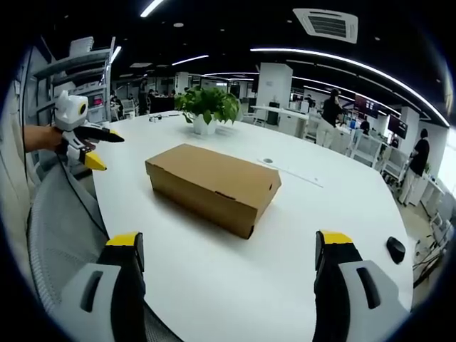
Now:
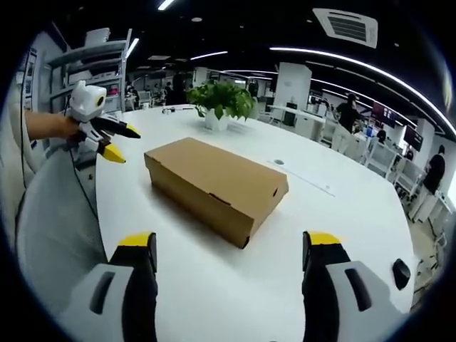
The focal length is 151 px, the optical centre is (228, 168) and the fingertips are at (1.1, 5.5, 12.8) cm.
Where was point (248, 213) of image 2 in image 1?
[251, 204]
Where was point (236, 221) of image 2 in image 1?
[240, 214]
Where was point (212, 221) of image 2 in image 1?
[217, 217]
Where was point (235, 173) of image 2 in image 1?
[234, 173]
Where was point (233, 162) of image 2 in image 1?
[230, 163]
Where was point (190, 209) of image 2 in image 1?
[195, 209]
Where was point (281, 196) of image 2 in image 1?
[276, 189]
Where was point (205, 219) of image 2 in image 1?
[210, 217]
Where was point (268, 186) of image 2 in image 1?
[264, 181]
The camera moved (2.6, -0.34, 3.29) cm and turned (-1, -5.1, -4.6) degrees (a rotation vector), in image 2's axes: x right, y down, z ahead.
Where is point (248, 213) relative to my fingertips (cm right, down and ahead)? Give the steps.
Match in image 1: (251, 204)
Lens distortion: small
Without the rotation = (251, 204) rotated by (1, 5.1, 4.6) degrees = (262, 204)
Shift in x = 262 - 248 = 14 px
Pixels from centre = 262 - 228 = 34 px
Depth = (focal length * move right - pixels from centre * move ahead) / shift = (151 * 2.6 - 34 * 3.29) / 14 = (392.6 - 111.86) / 14 = 280.74 / 14 = 20.1 cm
Right of the camera: about 2.7 cm
Down from the camera: about 6.2 cm
Offset = (right, down, depth) - fingertips = (2.7, 6.2, 20.1) - (1.1, 5.5, 12.8) = (1.6, 0.7, 7.3) cm
Between the fingers? no
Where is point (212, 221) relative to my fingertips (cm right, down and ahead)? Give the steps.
Match in image 1: (217, 217)
Lens distortion: small
Without the rotation = (217, 217) rotated by (1, 5.1, 4.6) degrees = (227, 213)
Shift in x = 227 - 212 = 15 px
Pixels from centre = 227 - 228 = -1 px
Depth = (focal length * move right - pixels from centre * move ahead) / shift = (151 * 2.6 - (-1) * 3.29) / 15 = (392.6 - (-3.29)) / 15 = 395.89 / 15 = 26.4 cm
Right of the camera: about -3.0 cm
Down from the camera: about 9.8 cm
Offset = (right, down, depth) - fingertips = (-3.0, 9.8, 26.4) - (1.1, 5.5, 12.8) = (-4.1, 4.3, 13.6) cm
Between the fingers? no
